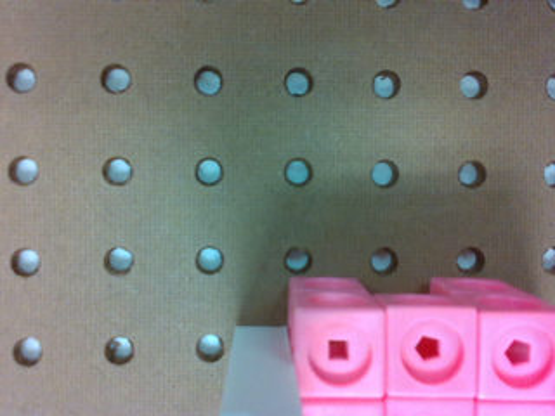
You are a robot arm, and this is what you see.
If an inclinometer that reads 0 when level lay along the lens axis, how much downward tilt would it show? 85 deg.
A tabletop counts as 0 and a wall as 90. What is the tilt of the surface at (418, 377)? 21 deg.
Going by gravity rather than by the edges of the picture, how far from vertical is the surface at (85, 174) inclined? 90 deg.
